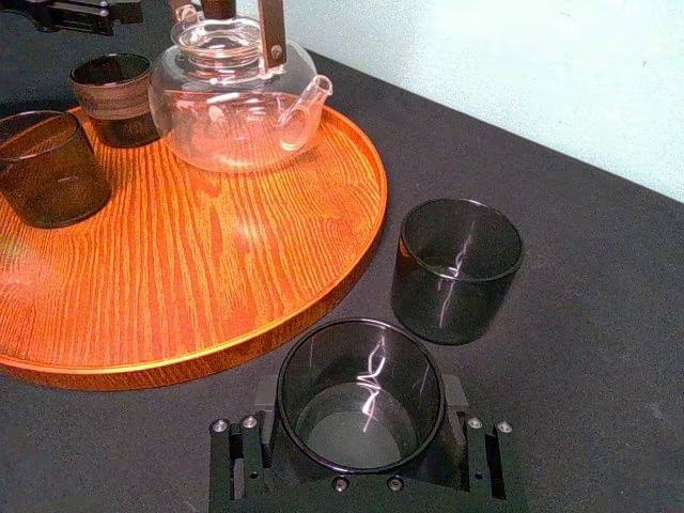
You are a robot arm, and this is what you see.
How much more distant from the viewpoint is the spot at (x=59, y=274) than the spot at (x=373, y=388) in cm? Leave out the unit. 7.0
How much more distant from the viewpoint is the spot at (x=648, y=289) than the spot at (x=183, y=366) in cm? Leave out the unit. 5.5
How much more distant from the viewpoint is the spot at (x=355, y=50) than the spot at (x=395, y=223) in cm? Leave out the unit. 19.1
